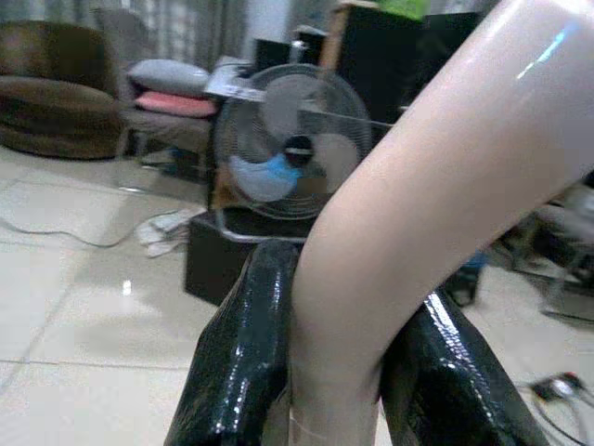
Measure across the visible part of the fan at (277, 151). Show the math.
Real size ~ 41.7 cm
Edges: (239, 198), (339, 77)
Apparent size = sqrt((339 - 239)**2 + (198 - 77)**2) = 157 px
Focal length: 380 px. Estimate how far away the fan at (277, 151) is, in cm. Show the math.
Distance = focal length * real size / apparent size = 380 * 41.7 / 157 = 100.9 cm
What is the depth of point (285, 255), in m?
0.075
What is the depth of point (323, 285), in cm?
6.4
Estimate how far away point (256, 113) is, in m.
0.972
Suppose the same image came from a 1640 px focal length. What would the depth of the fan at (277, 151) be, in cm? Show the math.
Distance = focal length * real size / apparent size = 1640 * 41.7 / 157 = 435.6 cm
